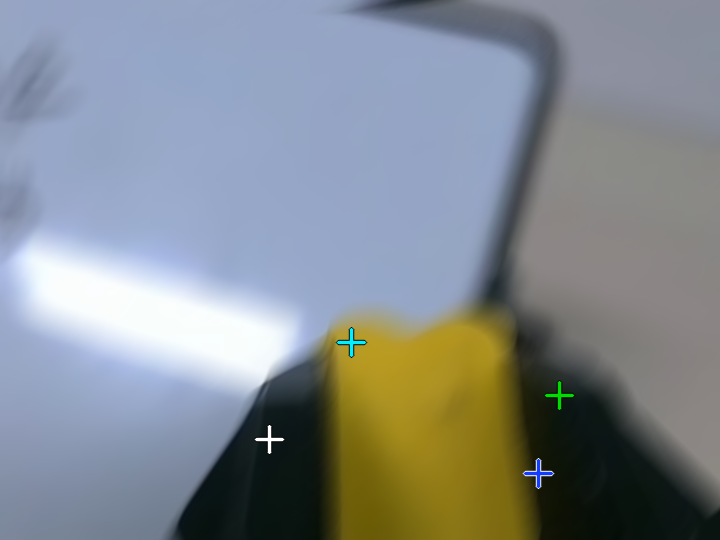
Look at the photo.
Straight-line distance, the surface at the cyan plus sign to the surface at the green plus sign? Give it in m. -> 0.034 m
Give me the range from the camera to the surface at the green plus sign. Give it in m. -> 0.078 m
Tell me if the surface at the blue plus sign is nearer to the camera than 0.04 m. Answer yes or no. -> no
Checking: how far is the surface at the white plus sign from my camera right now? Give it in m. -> 0.072 m
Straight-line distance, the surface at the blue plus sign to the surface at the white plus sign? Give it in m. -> 0.034 m
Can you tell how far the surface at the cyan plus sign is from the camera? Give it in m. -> 0.102 m
